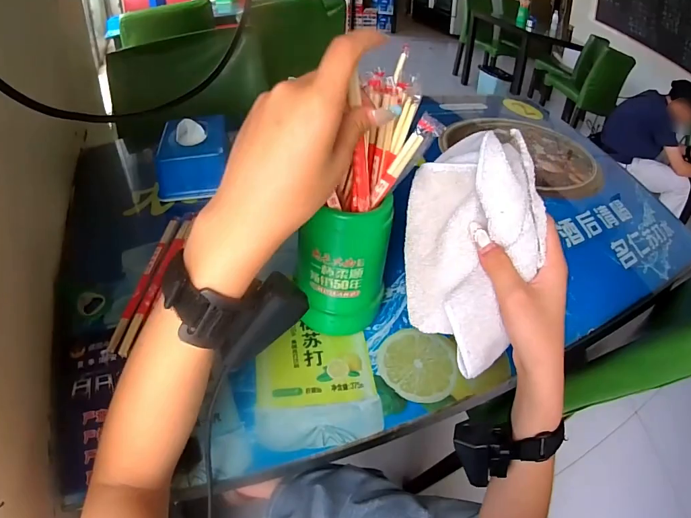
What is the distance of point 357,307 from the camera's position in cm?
42.3

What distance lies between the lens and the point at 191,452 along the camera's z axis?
32.1cm

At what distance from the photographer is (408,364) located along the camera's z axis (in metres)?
0.421

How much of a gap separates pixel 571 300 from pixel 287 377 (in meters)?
0.408

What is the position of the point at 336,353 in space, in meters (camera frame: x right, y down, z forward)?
(-0.008, 0.097, 0.420)

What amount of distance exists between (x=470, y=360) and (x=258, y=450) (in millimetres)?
198

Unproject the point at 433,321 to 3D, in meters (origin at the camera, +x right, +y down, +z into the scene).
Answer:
(0.074, 0.050, 0.338)

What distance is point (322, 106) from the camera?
20.8 cm

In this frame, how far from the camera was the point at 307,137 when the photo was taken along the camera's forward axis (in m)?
0.210

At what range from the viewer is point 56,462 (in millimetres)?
282

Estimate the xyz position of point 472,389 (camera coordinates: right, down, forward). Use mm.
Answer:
(137, 131, 405)

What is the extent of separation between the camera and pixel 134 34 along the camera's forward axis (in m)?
1.348

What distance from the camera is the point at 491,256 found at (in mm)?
301

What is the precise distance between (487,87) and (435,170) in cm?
354.9

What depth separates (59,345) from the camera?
0.377 meters
